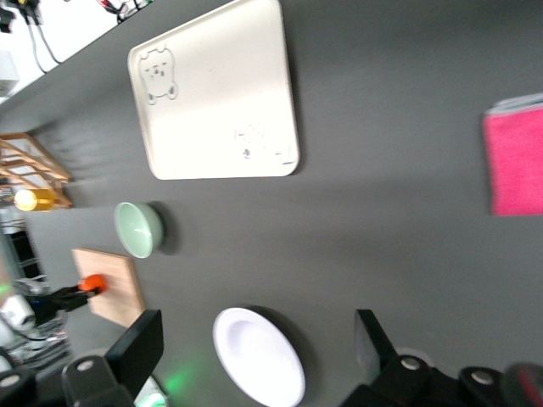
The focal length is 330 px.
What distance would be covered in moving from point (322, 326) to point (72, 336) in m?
1.372

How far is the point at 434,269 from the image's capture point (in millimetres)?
425

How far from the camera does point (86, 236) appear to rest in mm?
1054

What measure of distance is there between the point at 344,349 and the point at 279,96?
0.426m

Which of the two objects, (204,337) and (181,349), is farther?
(181,349)

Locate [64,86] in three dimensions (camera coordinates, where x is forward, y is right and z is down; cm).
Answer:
(87.4, -56.6, -31.7)

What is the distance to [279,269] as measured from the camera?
1.928ft

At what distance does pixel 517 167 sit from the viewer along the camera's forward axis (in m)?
0.333

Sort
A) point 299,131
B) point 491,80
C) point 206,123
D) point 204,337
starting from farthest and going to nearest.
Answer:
1. point 204,337
2. point 206,123
3. point 299,131
4. point 491,80

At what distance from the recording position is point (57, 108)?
930 mm

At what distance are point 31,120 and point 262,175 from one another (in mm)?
950

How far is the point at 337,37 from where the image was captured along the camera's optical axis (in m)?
0.418

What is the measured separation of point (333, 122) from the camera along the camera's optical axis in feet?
1.482

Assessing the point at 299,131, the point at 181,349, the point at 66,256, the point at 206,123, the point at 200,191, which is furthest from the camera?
the point at 66,256

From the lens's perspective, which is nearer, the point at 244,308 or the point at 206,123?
the point at 206,123

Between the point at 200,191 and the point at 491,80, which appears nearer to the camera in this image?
the point at 491,80

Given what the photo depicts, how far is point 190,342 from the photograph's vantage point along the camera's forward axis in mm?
846

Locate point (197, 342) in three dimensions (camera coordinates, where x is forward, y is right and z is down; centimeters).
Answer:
(82.6, -19.5, 35.0)

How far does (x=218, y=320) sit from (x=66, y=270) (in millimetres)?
885

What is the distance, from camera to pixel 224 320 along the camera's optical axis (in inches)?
26.60

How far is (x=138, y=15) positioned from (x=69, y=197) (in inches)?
26.34

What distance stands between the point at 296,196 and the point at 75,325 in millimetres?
1340

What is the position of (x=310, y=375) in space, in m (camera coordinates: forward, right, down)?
(0.619, 0.068, 0.324)
